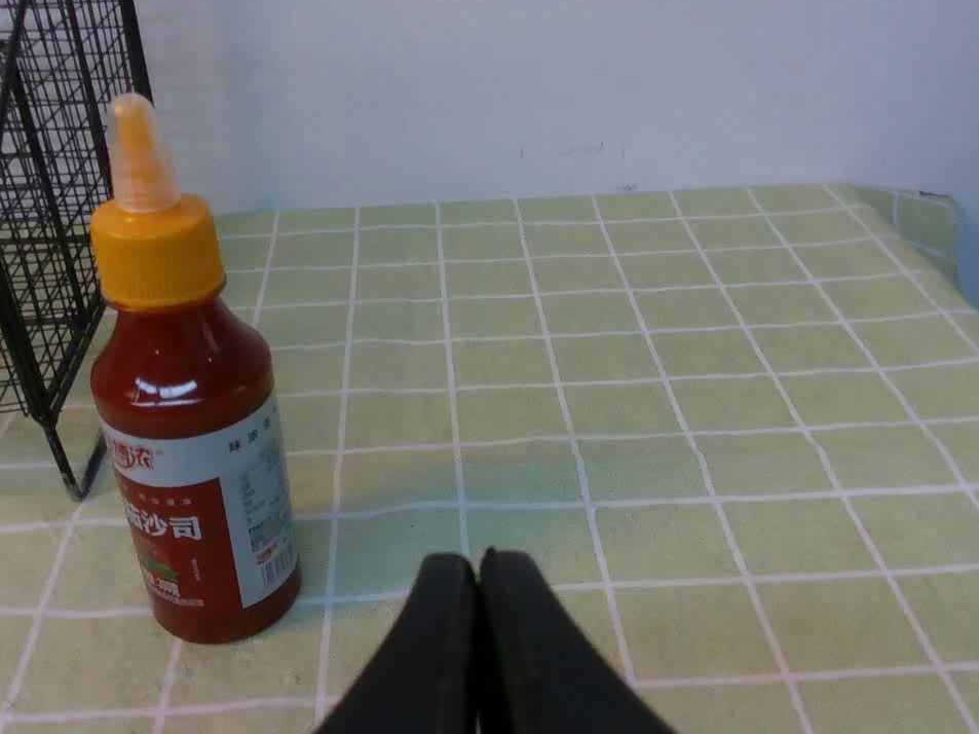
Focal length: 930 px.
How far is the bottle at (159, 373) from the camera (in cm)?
25.9
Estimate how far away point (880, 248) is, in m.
0.519
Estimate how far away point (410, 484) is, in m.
0.365
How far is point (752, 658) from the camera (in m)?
0.296
